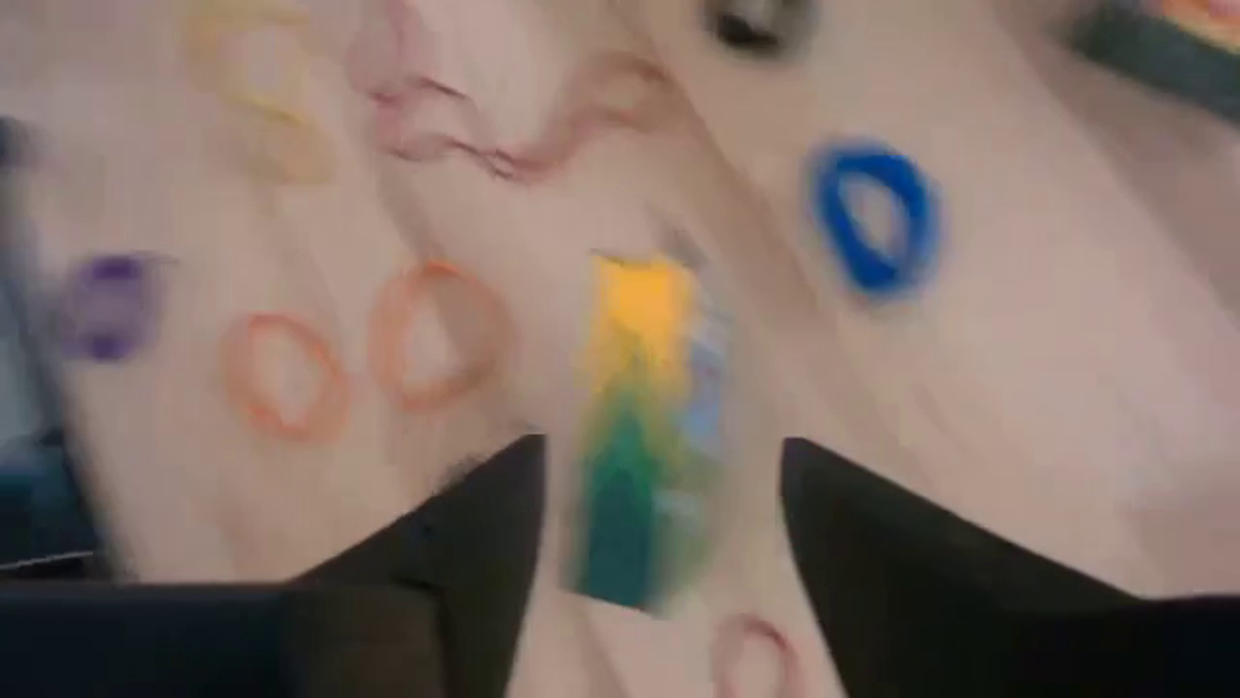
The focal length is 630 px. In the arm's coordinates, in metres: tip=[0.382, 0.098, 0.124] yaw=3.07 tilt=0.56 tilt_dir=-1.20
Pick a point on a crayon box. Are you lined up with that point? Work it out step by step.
Crayon box: at (650, 427)
Spot straight below the gripper: (735, 453)
Error right in the image ≈ -0.015 m
Error up in the image ≈ 0.007 m
Image right, in the arm's axes = (cos(yaw), sin(yaw)) = (cos(3.07), sin(3.07)) = (-0.997, 0.072)
Image up, in the arm's axes = (-sin(yaw), cos(yaw)) = (-0.072, -0.997)
Move = error right × image right + error up × image up = -0.015 × (-0.997, 0.072) + 0.007 × (-0.072, -0.997) = (0.014, -0.008) m
New position = tip + move = (0.382, 0.098) + (0.014, -0.008) = (0.396, 0.090) m
Length of the move = √(0.014² + (-0.008)²) = 0.016 m
Lined up (within 0.02 m)? 0.016 < 0.02, so yes
